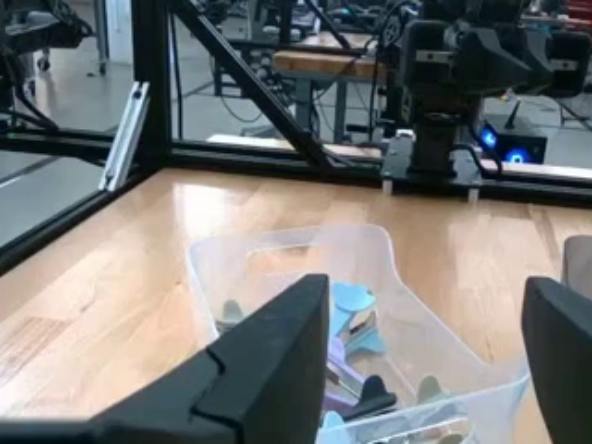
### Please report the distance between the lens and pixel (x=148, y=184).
Roughly 74.8 centimetres.

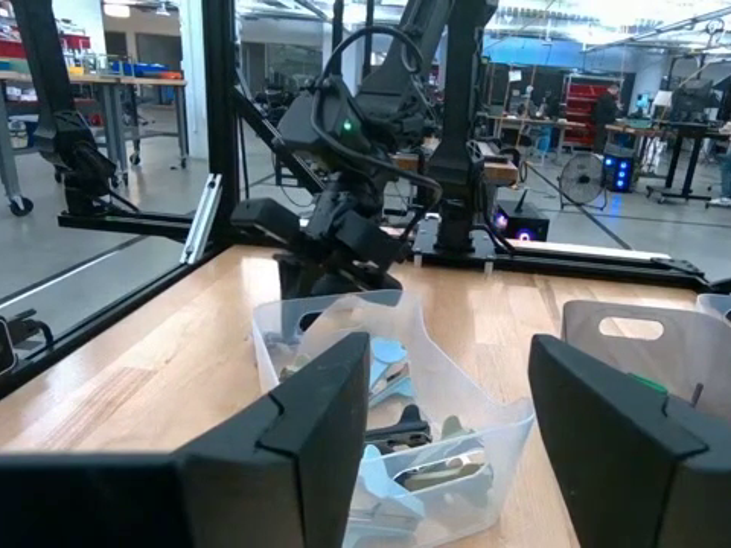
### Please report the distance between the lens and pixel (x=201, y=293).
Roughly 61.7 centimetres.

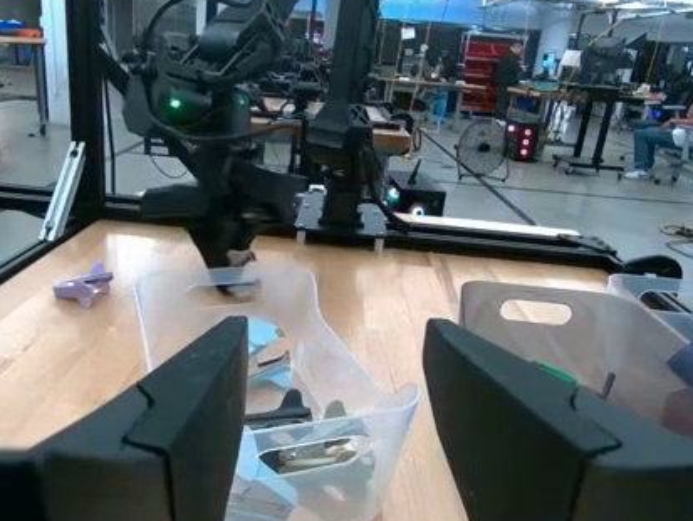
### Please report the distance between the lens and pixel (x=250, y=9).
Roughly 52.1 centimetres.

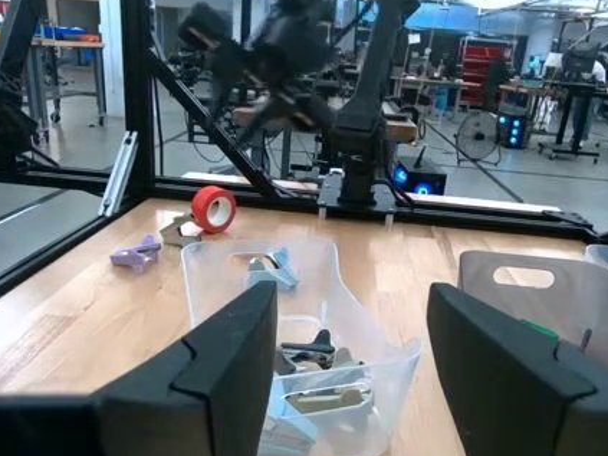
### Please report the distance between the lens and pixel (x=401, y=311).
Roughly 49.1 centimetres.

